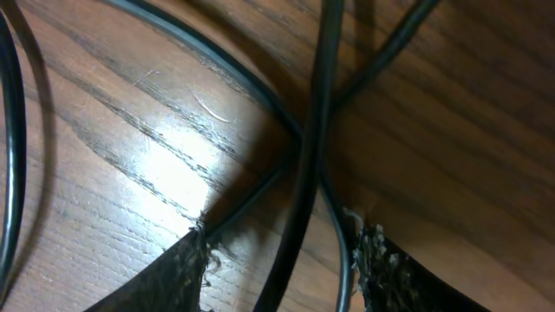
d(point (393,47), point (512,279)) (centimetres)	9.1
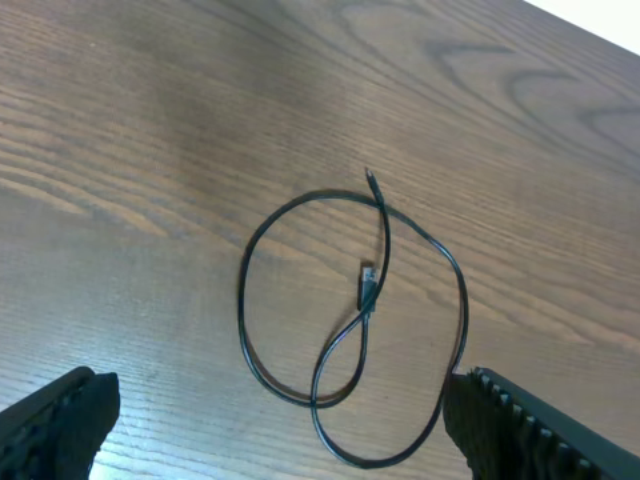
d(point (324,190), point (402,80)) (centimetres)	14.0
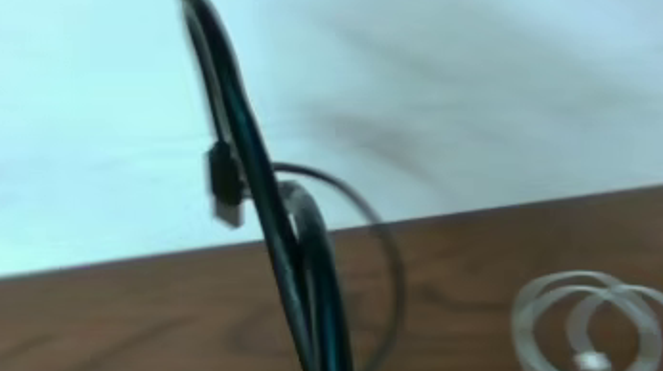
d(point (123,322), point (439,217)) (centimetres)	30.1
